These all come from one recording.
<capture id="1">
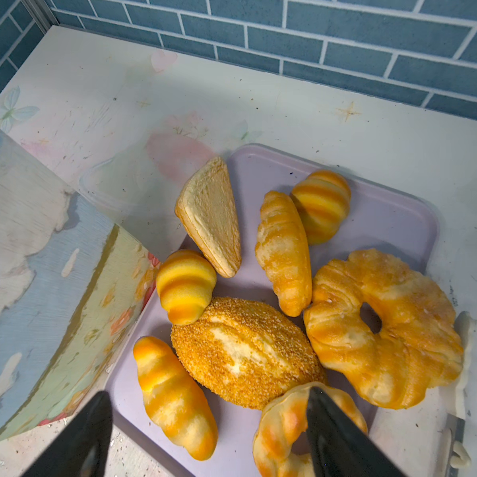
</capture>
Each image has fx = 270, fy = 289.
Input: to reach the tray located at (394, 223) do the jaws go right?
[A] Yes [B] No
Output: A
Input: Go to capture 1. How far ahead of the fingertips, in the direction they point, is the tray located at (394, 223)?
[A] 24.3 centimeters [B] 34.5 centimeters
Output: A
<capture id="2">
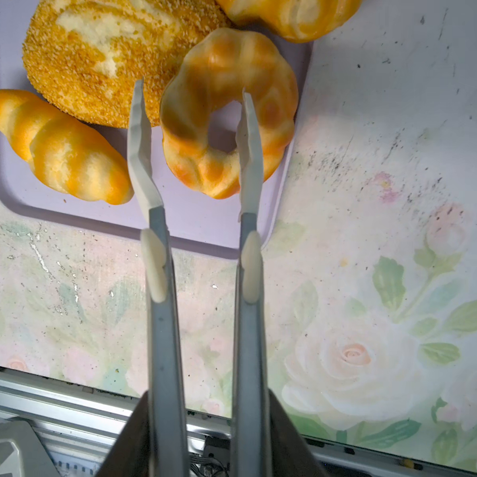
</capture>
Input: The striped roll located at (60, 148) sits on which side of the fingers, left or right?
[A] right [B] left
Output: B
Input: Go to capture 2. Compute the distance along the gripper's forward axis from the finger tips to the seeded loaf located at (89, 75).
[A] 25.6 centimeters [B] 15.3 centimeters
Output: B
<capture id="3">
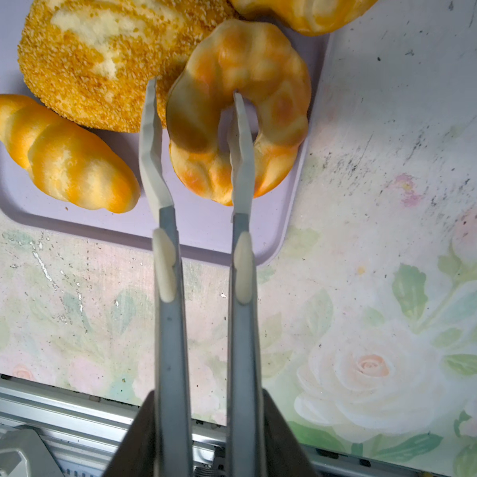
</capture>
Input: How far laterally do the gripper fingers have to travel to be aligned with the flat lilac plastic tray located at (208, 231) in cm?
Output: 0.7 centimeters right
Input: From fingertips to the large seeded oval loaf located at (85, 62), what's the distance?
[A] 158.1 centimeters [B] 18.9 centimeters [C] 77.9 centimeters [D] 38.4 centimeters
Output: B
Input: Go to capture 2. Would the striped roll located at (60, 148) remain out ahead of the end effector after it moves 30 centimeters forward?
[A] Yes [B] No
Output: B
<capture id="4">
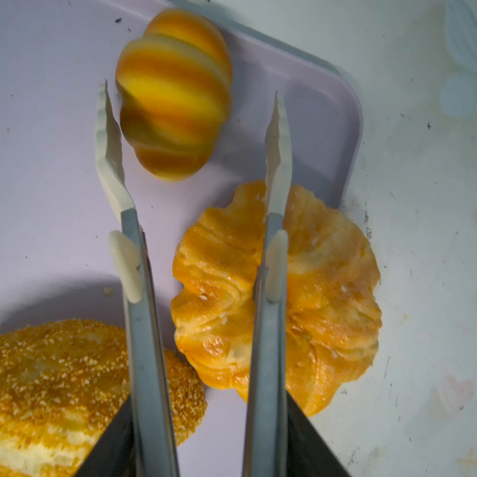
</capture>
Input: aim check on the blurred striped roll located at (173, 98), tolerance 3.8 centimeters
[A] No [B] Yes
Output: A
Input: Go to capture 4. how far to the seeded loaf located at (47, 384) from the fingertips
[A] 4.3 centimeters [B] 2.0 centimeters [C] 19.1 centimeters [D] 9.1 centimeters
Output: D
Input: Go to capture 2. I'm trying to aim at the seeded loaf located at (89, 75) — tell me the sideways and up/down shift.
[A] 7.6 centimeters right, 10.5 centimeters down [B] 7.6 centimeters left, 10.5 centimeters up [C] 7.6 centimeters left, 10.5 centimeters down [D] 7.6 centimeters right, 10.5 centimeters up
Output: B
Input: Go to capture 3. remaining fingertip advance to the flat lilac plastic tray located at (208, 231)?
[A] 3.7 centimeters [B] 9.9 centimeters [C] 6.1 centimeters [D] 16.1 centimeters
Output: D
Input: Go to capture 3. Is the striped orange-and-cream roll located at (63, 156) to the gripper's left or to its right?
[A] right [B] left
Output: B
